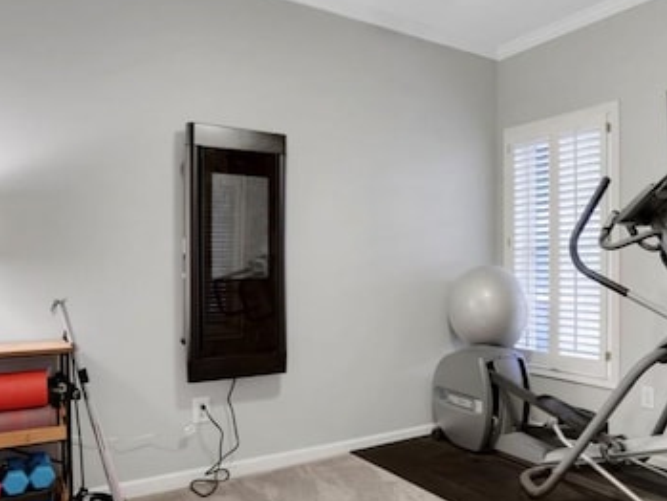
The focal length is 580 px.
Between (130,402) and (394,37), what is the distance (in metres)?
2.69

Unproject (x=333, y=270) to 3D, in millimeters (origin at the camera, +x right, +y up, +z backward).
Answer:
(18, -127, -3520)

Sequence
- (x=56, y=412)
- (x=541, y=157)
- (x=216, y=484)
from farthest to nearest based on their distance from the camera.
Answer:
(x=541, y=157)
(x=216, y=484)
(x=56, y=412)

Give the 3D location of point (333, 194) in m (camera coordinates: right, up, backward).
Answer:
(0.02, 0.34, -3.54)

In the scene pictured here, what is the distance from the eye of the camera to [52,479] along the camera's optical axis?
250cm

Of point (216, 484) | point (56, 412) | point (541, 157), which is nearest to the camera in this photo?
point (56, 412)

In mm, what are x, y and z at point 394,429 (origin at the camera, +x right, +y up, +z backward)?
(412, -1168, -3684)

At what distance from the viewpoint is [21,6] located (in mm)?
2847

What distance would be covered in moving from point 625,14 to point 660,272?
154cm

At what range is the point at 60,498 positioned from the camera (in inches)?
101

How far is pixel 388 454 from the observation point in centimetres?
342

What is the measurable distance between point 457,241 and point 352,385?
1.25 m

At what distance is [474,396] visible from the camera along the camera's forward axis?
11.0ft

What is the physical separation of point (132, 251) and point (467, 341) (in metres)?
2.09

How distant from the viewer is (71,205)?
9.54 feet

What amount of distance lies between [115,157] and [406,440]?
2.37m

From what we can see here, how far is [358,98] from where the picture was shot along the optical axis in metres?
3.65

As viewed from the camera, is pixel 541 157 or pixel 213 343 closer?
pixel 213 343

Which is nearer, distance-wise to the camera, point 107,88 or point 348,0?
point 107,88

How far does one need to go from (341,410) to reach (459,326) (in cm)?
93

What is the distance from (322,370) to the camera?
346cm

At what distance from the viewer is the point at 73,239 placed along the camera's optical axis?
2.90 m

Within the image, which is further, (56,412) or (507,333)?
(507,333)
